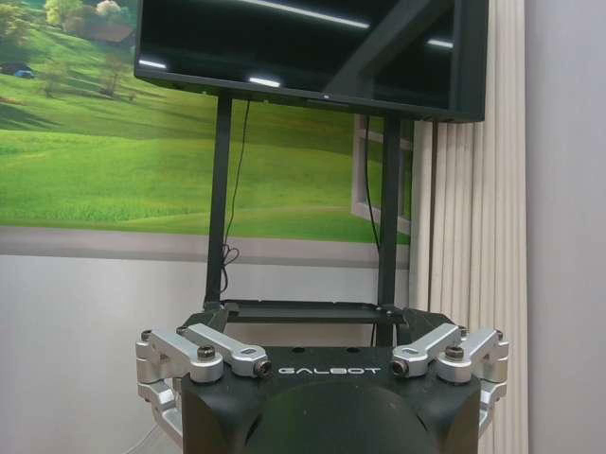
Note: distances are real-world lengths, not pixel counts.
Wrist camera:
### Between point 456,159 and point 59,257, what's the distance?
123.0 centimeters

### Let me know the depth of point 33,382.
106.1 centimeters

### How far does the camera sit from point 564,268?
106.0 centimeters

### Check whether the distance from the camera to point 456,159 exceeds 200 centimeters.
nope

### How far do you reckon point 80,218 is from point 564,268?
142.5 centimeters

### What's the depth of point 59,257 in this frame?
108.0 centimeters

